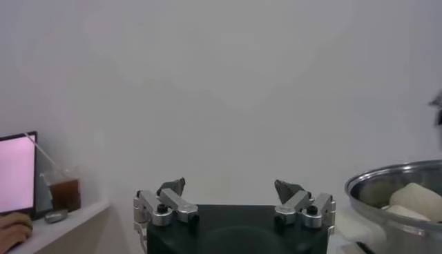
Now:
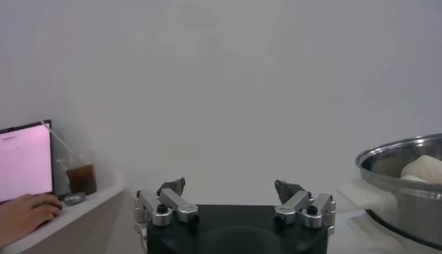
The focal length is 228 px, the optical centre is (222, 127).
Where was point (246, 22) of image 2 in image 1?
[239, 41]
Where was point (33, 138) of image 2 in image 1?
[16, 150]
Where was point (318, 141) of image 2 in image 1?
[308, 161]
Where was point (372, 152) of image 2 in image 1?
[361, 178]
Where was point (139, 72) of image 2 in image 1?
[131, 86]
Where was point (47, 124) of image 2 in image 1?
[32, 136]
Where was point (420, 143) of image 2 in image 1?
[407, 170]
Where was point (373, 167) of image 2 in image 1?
[362, 193]
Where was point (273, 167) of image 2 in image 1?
[263, 186]
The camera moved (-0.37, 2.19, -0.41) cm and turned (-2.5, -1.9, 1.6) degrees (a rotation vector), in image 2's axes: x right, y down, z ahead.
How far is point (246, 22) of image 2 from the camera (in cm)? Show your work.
In image 1: (239, 41)
Lens distortion: small
Corrected for the turn = (239, 41) rotated by (2.5, 1.9, -1.6) degrees = (244, 29)
Shift in y = 29 - 22 = 7 px, too small to triangulate
Estimated depth: about 63.6 cm
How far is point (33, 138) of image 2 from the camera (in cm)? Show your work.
In image 1: (16, 150)
Lens distortion: small
Corrected for the turn = (16, 150) rotated by (2.5, 1.9, -1.6) degrees = (31, 145)
Shift in y = 145 - 138 = 7 px, too small to triangulate
Estimated depth: about 70.0 cm
